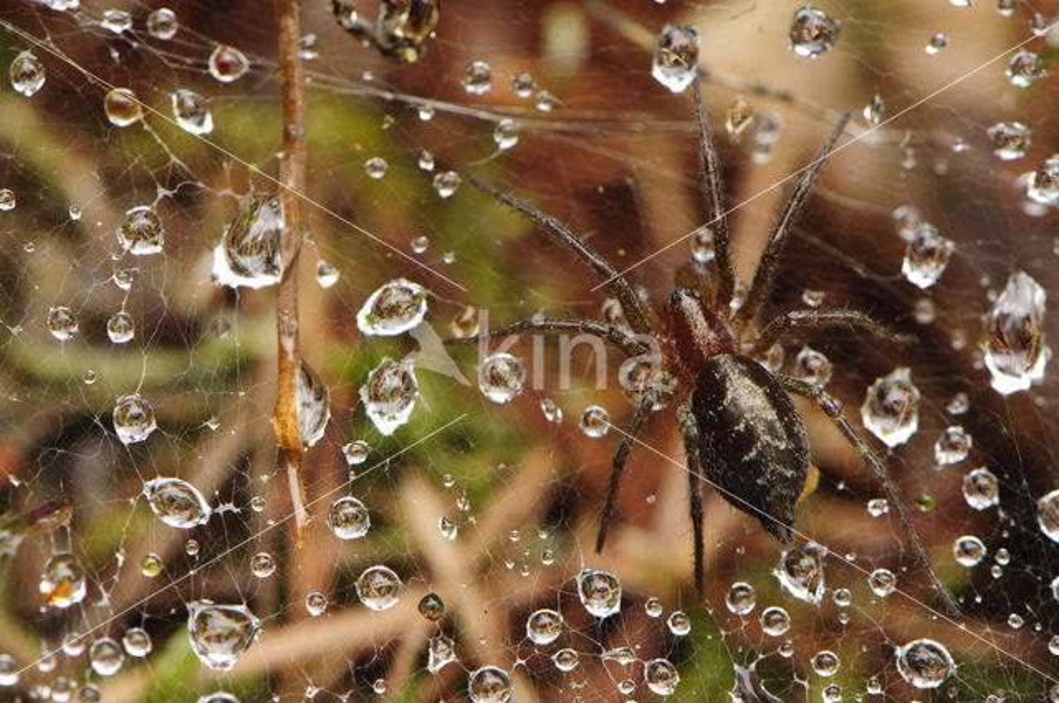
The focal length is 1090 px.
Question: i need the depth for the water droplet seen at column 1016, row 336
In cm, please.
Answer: 3.2 centimeters

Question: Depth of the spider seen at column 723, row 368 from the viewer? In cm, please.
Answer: 3.0 centimeters

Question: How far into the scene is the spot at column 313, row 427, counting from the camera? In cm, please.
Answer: 2.9 centimeters

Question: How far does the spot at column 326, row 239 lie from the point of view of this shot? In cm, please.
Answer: 3.2 centimeters

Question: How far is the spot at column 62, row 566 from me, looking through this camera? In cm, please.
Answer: 2.8 centimeters

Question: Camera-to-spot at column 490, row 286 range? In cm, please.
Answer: 3.3 centimeters

